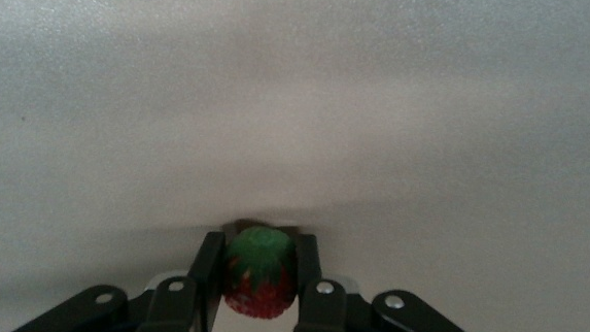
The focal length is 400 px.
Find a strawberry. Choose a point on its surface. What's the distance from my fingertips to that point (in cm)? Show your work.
Where the fingertips would meet: pixel (260, 272), depth: about 16.4 cm
Strawberry: pixel (259, 258), depth: about 14.1 cm
Ahead = object depth - fingertip depth = 14.1 - 16.4 = -2.3 cm
Right of the fingertips: about 0.1 cm
Down from the fingertips: about -1.4 cm
Distance = sqrt(ahead^2 + right^2 + down^2) = sqrt((-2.3)^2 + 0.1^2 + (-1.4)^2) = 2.7 cm
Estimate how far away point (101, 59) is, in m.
0.140
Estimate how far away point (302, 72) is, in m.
0.143
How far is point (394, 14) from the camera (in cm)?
13.9
